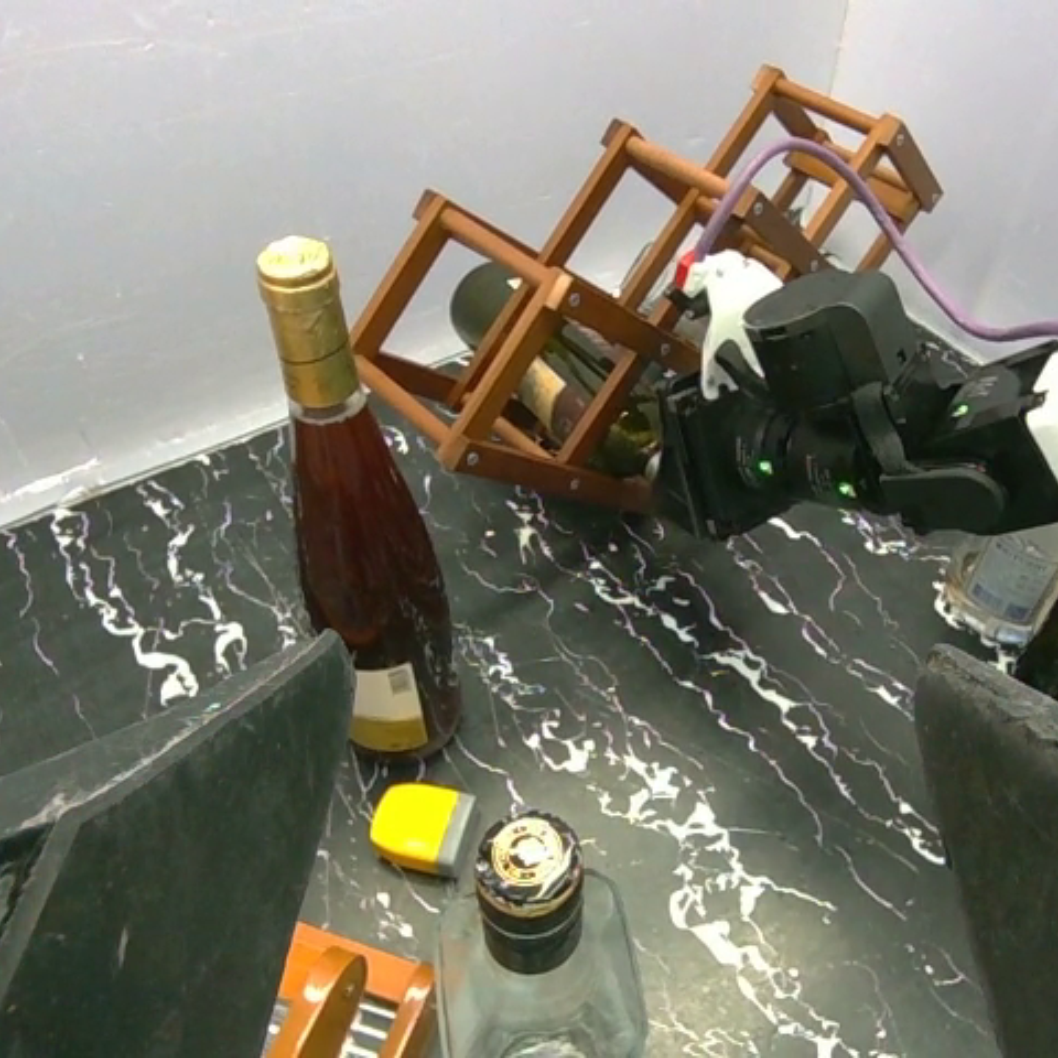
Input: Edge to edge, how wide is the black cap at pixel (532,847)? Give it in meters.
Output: 0.026 m
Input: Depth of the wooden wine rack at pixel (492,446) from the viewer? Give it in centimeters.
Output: 53.6 cm
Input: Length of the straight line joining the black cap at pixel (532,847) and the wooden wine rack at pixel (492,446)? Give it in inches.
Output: 12.6 in
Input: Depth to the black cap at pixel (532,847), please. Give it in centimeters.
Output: 24.9 cm
